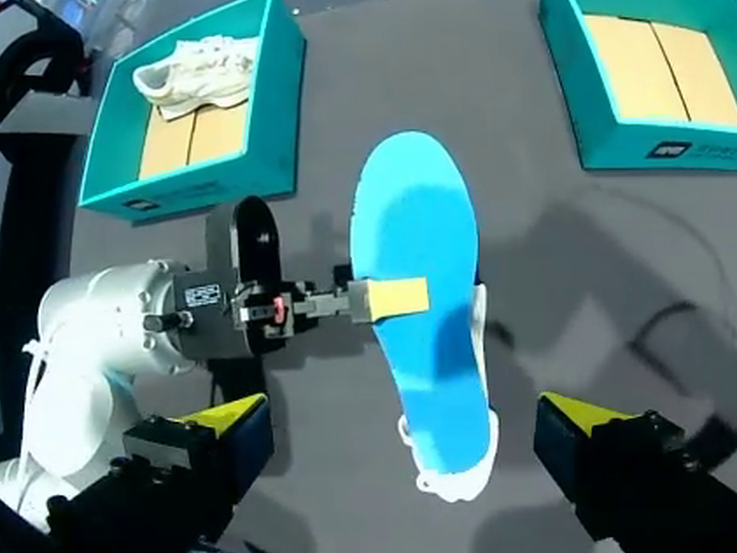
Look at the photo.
| measured depth of pixel (140, 387) | 0.581 meters. |
| camera depth of pixel (580, 538) | 0.374 meters. |
| depth diff pixel (547, 163) - pixel (118, 324) | 0.202 meters. |
| pixel (697, 336) observed depth | 0.360 meters. |
| sensor-to-pixel (400, 487) distance | 0.450 meters. |
| range to pixel (405, 119) | 0.495 meters. |
